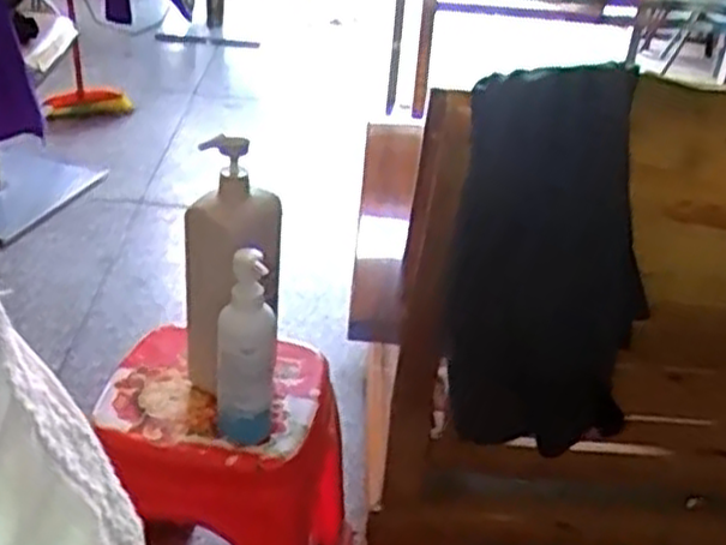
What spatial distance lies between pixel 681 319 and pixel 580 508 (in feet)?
1.24

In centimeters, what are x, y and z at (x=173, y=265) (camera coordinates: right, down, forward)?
(-54.8, -1.9, 259.8)

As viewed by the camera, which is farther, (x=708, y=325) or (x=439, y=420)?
(x=439, y=420)

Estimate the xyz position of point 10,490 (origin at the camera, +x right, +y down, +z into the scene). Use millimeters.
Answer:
(-81, 50, 206)

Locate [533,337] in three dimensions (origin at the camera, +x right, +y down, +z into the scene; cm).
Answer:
(21.4, 8.2, 112.5)

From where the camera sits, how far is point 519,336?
114.6 centimetres

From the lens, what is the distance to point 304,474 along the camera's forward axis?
1185 millimetres

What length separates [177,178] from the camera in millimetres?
2710

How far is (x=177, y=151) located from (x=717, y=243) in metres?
1.96

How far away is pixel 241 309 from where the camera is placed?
1.00m

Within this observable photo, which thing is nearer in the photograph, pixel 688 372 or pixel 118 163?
pixel 688 372

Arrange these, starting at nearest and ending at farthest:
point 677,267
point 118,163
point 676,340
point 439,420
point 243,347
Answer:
point 243,347 < point 677,267 < point 676,340 < point 439,420 < point 118,163

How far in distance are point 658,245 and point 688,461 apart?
0.42 metres

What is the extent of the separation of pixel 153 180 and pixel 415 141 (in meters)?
1.50

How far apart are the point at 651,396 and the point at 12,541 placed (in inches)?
49.01

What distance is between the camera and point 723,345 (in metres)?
1.23

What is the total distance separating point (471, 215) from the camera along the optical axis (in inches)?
43.31

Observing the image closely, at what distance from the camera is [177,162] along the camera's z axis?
2.73 meters

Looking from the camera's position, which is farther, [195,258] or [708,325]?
[708,325]

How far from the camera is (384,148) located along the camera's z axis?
1508 millimetres

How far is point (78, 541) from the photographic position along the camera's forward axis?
21.7cm

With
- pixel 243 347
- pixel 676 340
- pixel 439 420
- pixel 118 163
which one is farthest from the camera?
pixel 118 163

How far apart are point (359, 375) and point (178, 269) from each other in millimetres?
907
